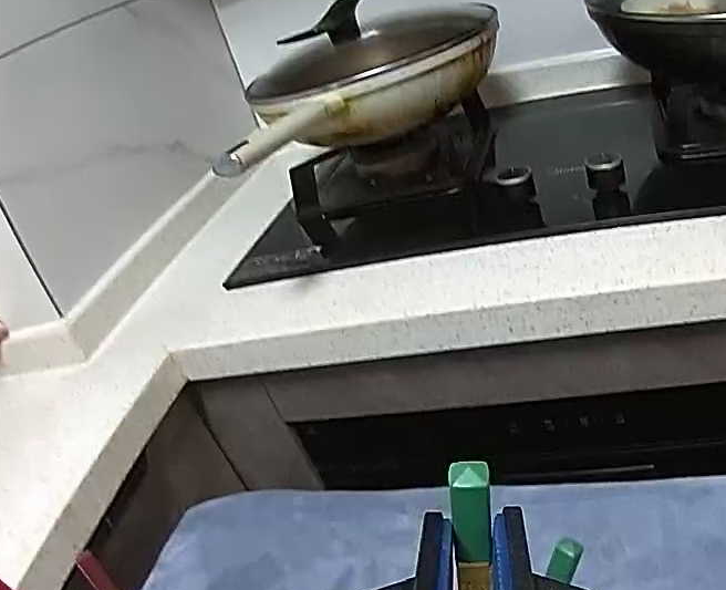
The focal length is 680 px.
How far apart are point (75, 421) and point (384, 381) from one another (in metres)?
0.317

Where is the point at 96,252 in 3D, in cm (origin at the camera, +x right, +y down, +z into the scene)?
(-33.0, -5.7, 80.3)

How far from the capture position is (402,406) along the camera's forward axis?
664 mm

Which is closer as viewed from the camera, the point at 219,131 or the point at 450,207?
the point at 450,207

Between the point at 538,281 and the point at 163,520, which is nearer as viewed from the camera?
the point at 538,281

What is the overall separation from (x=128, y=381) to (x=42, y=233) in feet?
0.689

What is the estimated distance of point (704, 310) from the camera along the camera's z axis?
0.501 m

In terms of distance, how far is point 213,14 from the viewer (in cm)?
108.7

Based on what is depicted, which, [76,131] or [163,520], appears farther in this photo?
[76,131]

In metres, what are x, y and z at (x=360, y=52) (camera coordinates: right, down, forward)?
(-0.010, -0.281, 0.763)

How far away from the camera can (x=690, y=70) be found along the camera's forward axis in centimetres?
63.0

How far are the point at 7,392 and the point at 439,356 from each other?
0.548m

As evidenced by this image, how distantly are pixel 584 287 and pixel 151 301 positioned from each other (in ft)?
1.726

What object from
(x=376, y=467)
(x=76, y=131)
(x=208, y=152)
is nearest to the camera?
(x=376, y=467)

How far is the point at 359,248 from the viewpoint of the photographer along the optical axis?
0.722 m

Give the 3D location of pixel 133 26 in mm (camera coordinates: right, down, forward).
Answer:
(-338, -386, 895)

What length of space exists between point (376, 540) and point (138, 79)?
0.729 metres

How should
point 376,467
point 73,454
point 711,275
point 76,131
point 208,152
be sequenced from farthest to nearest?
point 208,152 → point 76,131 → point 376,467 → point 73,454 → point 711,275

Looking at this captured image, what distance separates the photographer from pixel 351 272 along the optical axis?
2.275 feet

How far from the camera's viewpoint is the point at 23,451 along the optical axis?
25.07 inches

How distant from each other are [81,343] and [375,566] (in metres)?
0.468

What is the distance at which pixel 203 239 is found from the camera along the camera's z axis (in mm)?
944

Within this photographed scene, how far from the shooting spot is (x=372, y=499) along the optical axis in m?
0.496
